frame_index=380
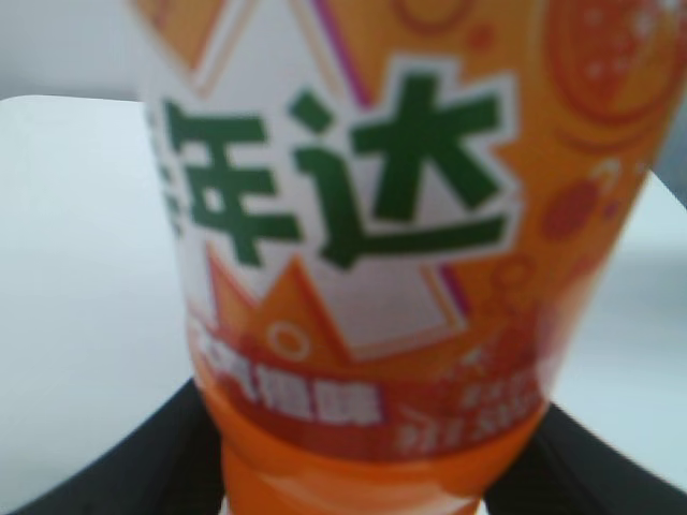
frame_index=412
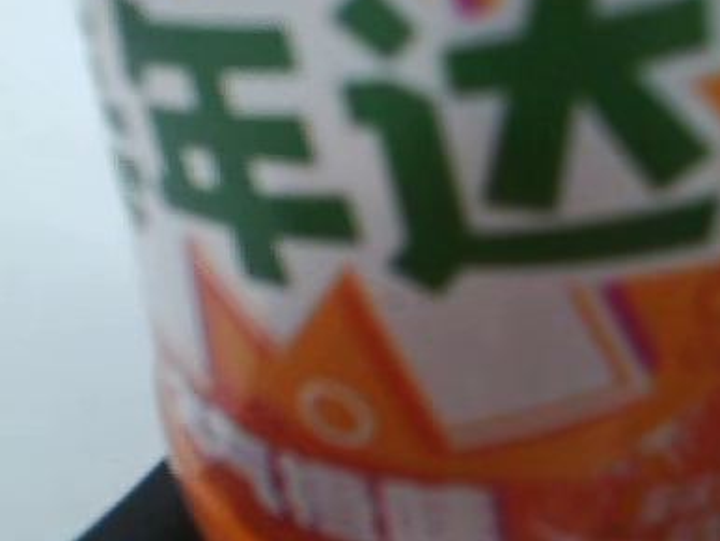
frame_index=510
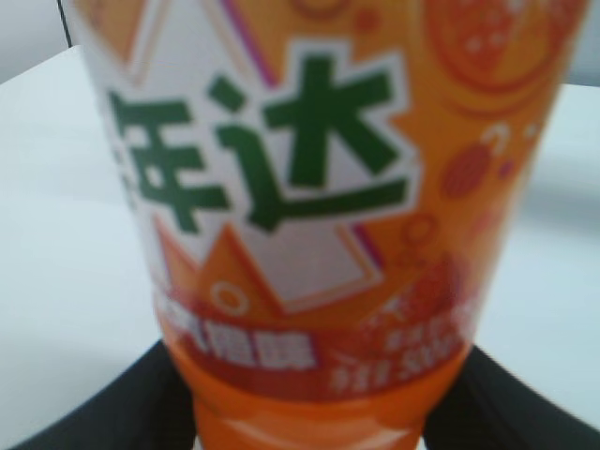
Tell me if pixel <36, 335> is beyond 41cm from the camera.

Nope.

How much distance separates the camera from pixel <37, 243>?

27.6cm.

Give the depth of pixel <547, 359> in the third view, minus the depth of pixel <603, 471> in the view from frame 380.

14.7cm.

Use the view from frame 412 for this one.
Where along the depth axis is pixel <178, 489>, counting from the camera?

10.1cm.

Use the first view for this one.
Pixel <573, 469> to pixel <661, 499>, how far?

1.1cm.

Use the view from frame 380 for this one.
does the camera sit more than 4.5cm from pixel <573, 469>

Yep.

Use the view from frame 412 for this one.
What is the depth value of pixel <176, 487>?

10.1cm.

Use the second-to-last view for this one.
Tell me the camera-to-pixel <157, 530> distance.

9.3cm.

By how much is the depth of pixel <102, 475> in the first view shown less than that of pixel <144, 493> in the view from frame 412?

2.5cm.

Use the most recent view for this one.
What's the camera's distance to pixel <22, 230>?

28.3cm.

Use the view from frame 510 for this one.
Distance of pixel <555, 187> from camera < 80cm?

Yep.

